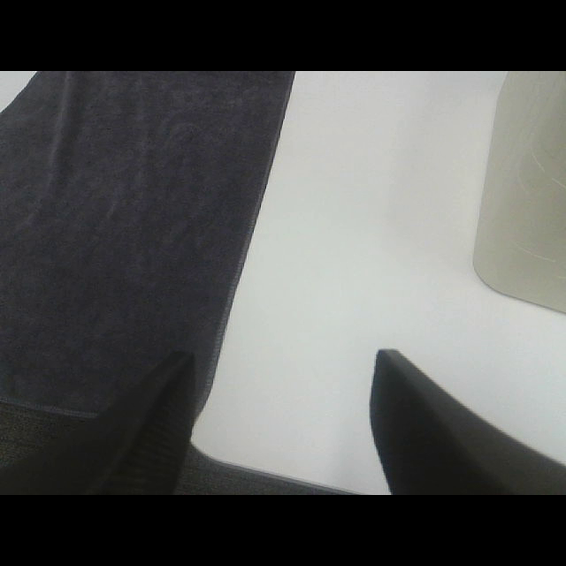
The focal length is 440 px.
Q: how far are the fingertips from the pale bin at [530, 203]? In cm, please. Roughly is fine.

26 centimetres

